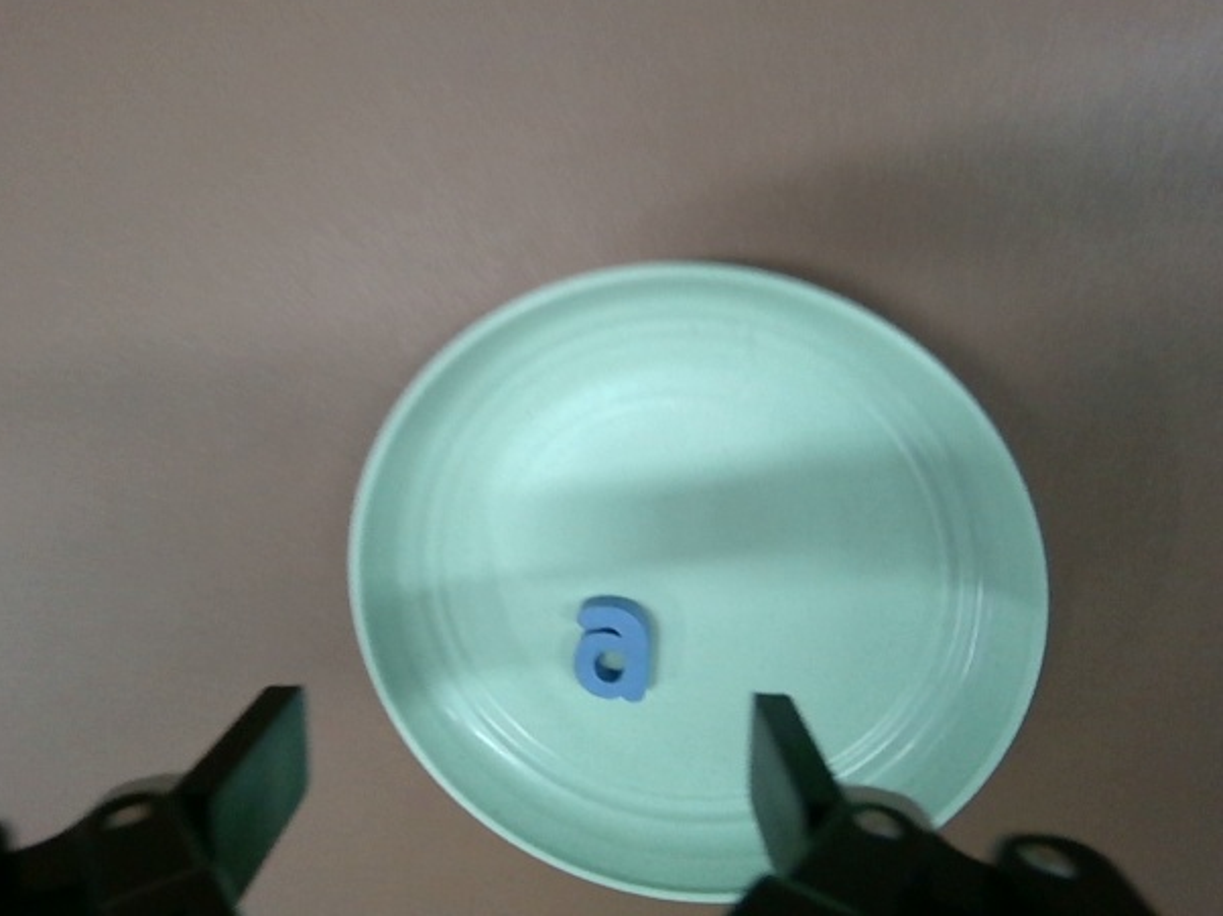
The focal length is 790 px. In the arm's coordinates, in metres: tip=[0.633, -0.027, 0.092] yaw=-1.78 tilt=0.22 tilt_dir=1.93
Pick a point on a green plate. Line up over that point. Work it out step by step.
Green plate: pixel (710, 443)
Spot straight below the gripper: (601, 572)
Offset right in the picture ≈ 0.034 m
Offset up in the picture ≈ 0.044 m
Picture right, in the arm's axes = (cos(yaw), sin(yaw)) = (cos(-1.78), sin(-1.78)) = (-0.208, -0.978)
Picture up, in the arm's axes = (-sin(yaw), cos(yaw)) = (0.978, -0.208)
Move = offset right × picture right + offset up × picture up = 0.034 × (-0.208, -0.978) + 0.044 × (0.978, -0.208) = (0.036, -0.042) m
Target = tip + move = (0.633, -0.027) + (0.036, -0.042) = (0.669, -0.069) m
Distance to move = √(0.036² + (-0.042)²) = 0.055 m
Already lined up (within 0.02 m)? 0.055 ≥ 0.02, so no
